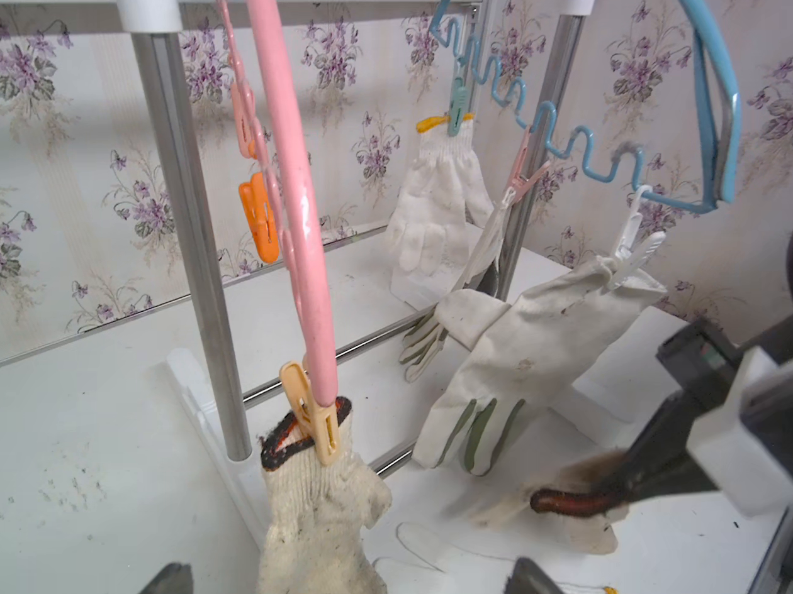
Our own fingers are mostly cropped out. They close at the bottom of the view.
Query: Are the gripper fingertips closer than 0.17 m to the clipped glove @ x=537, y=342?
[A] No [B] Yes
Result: [A] No
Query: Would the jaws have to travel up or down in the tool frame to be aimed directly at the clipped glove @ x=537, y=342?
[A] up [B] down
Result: [B] down
